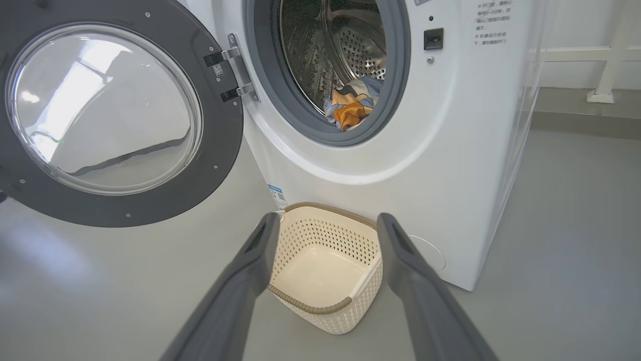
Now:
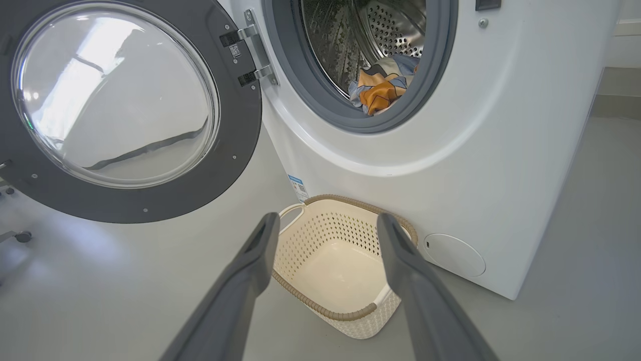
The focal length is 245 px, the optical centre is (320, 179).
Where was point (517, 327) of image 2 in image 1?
[473, 314]
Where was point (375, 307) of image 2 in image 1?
[351, 300]
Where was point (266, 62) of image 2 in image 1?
[248, 80]
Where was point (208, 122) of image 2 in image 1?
[190, 134]
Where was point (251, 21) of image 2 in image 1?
[234, 43]
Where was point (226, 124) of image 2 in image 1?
[209, 137]
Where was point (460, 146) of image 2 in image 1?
[417, 158]
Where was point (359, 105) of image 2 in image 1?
[333, 121]
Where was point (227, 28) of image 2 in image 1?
[211, 49]
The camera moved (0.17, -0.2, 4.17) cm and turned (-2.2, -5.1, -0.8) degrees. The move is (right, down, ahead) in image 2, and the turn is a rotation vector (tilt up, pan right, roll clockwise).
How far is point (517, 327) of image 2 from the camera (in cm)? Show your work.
Match in image 1: (473, 314)
Lens distortion: too large to triangulate
Estimated depth ≈ 35.5 cm
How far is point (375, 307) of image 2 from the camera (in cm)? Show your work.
Match in image 1: (351, 300)
Lens distortion: small
Without the rotation = (351, 300) rotated by (2.2, 5.1, 0.8) degrees = (371, 291)
Shift in y = 291 − 307 = -16 px
Pixels from centre = 291 − 179 = 112 px
Depth = (focal length × move down − pixels from centre × move ahead) / shift = (245 × (-0.2) − 112 × 4.17) / (-16) = (-49 − 467.04) / (-16) = -516.04 / (-16) = 32.3 cm
